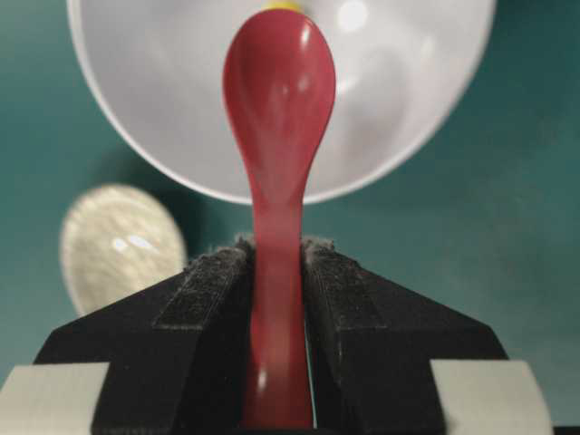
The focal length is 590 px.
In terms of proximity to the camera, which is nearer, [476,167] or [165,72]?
[165,72]

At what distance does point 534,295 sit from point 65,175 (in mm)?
244

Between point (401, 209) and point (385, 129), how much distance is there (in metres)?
0.07

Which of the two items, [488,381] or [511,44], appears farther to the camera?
[511,44]

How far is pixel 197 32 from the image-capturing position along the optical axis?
0.828 ft

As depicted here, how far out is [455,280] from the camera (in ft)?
0.94

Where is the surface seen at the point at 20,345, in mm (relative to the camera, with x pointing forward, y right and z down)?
(343, -155, 70)

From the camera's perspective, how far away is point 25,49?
29.6 centimetres

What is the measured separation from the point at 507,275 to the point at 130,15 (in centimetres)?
20.3

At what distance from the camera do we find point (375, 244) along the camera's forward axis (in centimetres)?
28.9

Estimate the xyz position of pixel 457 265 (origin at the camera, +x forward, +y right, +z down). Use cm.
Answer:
(28.4, 8.3, 1.9)

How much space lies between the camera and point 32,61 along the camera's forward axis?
29.7cm

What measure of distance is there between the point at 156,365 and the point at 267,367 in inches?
2.78

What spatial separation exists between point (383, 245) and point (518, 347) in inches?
3.30

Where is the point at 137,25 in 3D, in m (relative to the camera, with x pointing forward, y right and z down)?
(0.231, -0.058, -0.079)

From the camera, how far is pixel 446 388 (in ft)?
0.25

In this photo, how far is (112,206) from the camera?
290 mm

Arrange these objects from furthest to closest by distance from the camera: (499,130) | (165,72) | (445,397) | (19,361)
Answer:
(19,361), (499,130), (165,72), (445,397)

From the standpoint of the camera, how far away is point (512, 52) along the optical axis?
0.837 ft

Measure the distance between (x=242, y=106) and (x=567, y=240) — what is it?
18.2 centimetres

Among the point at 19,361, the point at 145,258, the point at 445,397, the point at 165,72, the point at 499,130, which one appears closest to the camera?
the point at 445,397

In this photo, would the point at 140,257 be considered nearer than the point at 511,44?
No

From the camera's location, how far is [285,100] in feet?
0.54
